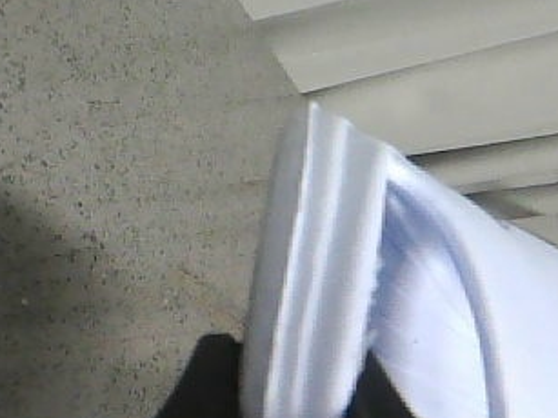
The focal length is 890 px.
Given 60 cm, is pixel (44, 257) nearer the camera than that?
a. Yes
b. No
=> a. Yes
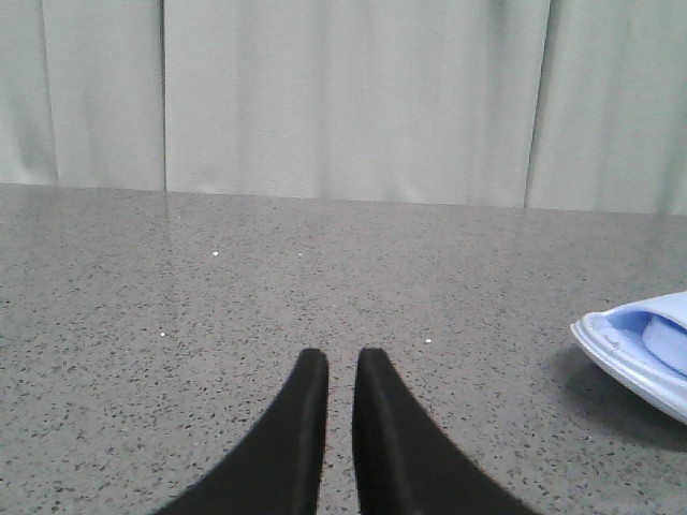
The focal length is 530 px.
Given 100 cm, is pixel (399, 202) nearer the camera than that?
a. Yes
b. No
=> a. Yes
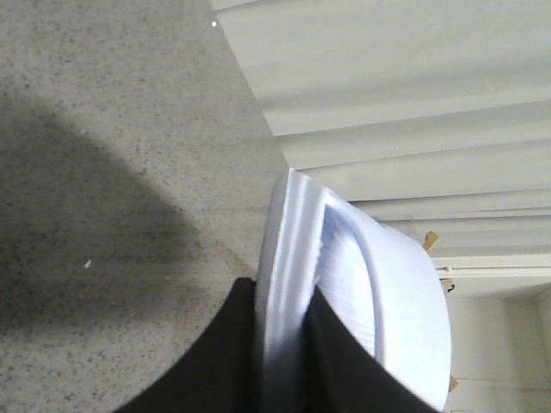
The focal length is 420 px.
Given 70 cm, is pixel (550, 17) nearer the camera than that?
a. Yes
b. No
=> a. Yes
